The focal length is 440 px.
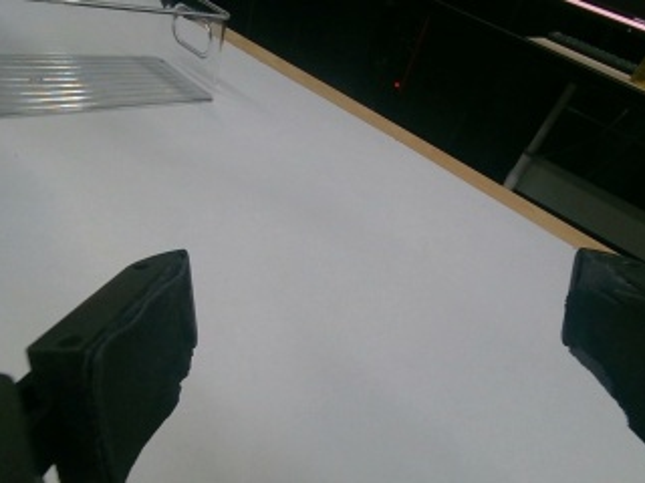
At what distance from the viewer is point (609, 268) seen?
0.253 ft

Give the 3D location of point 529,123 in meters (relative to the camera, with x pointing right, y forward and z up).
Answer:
(0.742, 1.534, 0.423)

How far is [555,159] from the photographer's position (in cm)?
155.9

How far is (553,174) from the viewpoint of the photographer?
155.5 centimetres

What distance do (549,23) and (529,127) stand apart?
340mm

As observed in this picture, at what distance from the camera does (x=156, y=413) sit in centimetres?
7.7

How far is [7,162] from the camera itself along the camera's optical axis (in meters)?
0.250

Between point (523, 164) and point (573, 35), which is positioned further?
point (523, 164)

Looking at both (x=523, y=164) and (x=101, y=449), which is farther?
(x=523, y=164)

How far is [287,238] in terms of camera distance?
26.9cm

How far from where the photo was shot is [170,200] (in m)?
0.265

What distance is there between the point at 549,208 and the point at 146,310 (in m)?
1.781

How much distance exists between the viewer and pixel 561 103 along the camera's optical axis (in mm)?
1416

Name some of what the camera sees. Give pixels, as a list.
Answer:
- clear tray [45, 81]

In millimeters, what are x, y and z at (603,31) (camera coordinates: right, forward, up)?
(865, 1298, 648)

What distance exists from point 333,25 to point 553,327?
1.458m

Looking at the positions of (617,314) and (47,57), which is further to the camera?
(47,57)

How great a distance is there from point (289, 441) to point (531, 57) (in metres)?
1.049
